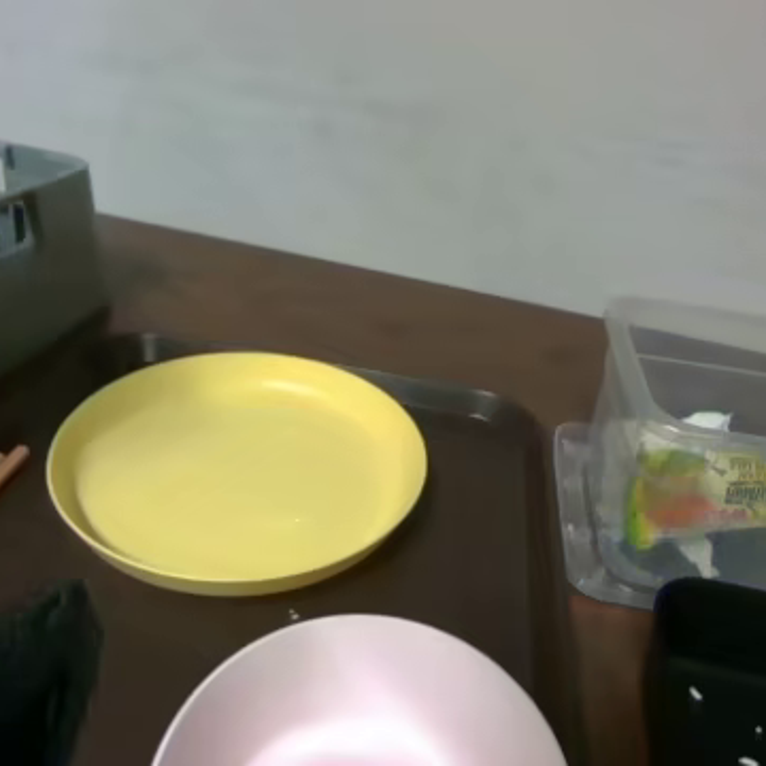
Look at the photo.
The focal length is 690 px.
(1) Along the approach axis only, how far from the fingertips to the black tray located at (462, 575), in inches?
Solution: 7.3 in
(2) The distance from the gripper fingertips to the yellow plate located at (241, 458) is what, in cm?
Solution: 29.4 cm
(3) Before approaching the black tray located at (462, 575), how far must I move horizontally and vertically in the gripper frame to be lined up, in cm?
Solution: right 1.6 cm / down 14.7 cm
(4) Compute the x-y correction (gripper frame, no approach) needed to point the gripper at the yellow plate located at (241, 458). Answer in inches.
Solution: left 4.0 in / down 4.8 in
